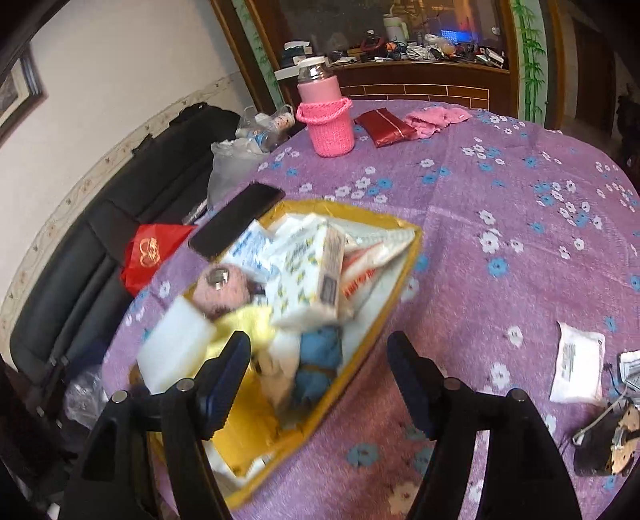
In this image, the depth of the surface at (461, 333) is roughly 17.8 cm.
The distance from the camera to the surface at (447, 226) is 24.7 cm.
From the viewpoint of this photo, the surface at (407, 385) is 8.2 cm away.
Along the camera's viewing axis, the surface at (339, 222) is 25.6 cm out.
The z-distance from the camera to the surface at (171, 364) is 14.6 cm.
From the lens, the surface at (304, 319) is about 15.1 cm away.
